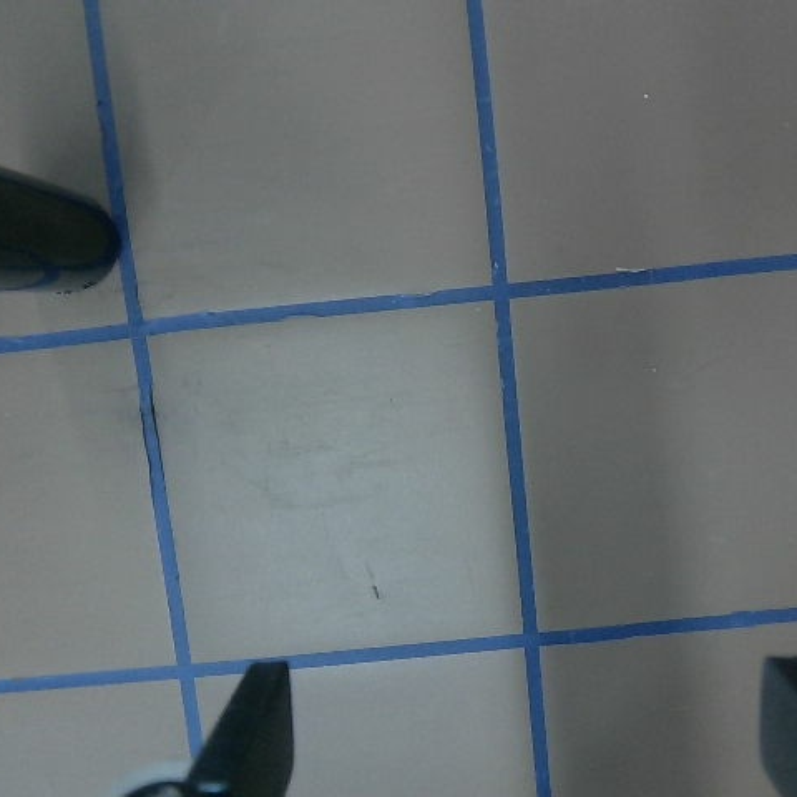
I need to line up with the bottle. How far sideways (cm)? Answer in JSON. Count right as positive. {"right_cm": -24}
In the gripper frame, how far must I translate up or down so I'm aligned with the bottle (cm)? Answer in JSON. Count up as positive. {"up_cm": 12}
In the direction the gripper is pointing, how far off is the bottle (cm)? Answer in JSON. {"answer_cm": 23}
